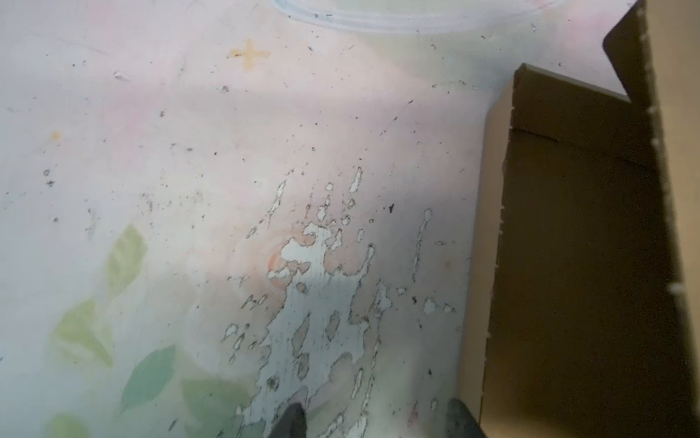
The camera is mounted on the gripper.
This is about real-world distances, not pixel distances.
A straight line from point x=5, y=400 to point x=81, y=354 would be 2.9 centimetres long.
Between point x=507, y=397 and point x=151, y=284, the distance is 18.0 centimetres.
Point x=5, y=400 has a depth from the camera of 15.4 centimetres.
